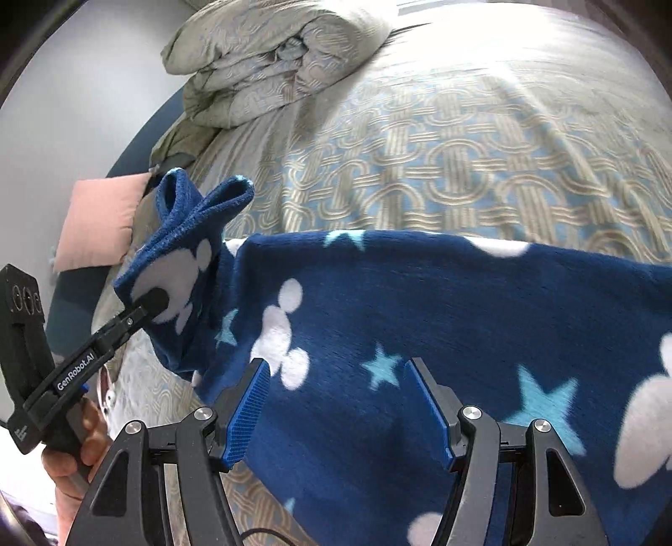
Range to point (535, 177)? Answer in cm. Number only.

15.2

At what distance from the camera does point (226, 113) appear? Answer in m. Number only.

0.589

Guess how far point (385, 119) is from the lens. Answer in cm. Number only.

27.7

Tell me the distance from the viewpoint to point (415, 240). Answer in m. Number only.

0.160

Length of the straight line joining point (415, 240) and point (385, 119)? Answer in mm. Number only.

221

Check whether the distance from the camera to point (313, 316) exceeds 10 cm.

yes

